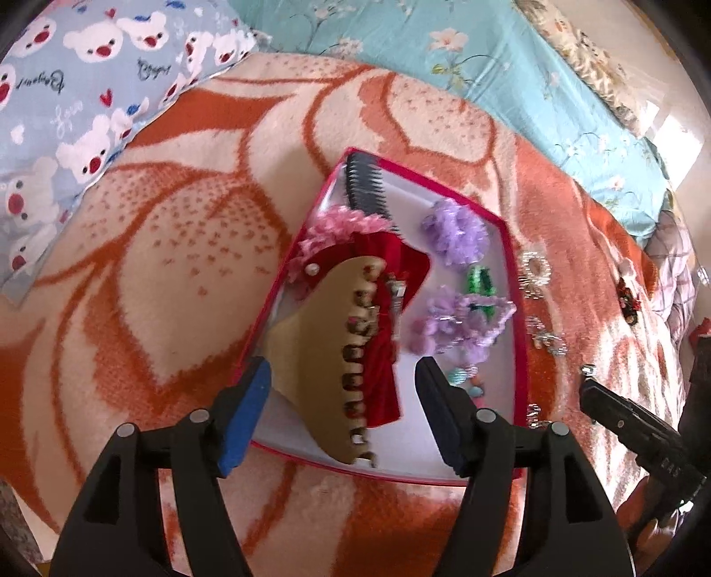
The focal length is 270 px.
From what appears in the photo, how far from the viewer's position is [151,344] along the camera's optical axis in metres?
0.148

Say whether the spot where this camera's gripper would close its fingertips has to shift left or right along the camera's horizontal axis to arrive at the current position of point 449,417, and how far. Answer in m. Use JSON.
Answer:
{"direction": "right", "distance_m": 0.035}

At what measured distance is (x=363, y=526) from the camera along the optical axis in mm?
125

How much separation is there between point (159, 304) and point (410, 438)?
0.199 meters

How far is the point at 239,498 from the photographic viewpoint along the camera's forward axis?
0.387 ft

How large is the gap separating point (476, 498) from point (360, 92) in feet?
1.558

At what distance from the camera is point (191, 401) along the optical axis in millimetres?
140

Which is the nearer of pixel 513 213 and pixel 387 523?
pixel 387 523

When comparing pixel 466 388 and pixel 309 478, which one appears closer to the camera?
pixel 309 478

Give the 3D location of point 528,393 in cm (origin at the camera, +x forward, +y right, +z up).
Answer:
(17.5, 15.2, -8.4)

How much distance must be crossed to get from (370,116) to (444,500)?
1.480ft

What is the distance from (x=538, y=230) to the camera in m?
0.358

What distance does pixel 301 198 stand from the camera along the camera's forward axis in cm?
25.1

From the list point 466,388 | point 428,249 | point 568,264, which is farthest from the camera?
point 568,264

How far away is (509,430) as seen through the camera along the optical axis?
6.3cm

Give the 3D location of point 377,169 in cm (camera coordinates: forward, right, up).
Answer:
(27.2, 3.8, 13.0)

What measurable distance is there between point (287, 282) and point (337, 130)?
24.6cm

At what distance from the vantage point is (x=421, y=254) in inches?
7.62

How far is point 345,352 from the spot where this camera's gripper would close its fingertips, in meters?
0.009

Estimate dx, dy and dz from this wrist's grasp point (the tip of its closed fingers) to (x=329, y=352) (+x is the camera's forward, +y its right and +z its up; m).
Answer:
(0.006, -0.006, 0.003)

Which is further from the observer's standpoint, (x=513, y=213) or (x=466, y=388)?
(x=513, y=213)

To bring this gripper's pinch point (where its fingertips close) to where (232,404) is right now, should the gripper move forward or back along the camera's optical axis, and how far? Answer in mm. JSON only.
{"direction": "back", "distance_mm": 50}

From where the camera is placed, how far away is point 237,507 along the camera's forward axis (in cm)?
11.5

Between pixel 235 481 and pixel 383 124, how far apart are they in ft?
1.418

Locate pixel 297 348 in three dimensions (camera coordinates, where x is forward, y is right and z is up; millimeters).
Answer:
(141, -24, -31)

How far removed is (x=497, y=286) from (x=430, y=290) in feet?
0.287

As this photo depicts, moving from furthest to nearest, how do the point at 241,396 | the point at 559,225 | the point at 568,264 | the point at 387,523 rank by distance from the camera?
the point at 559,225 → the point at 568,264 → the point at 387,523 → the point at 241,396
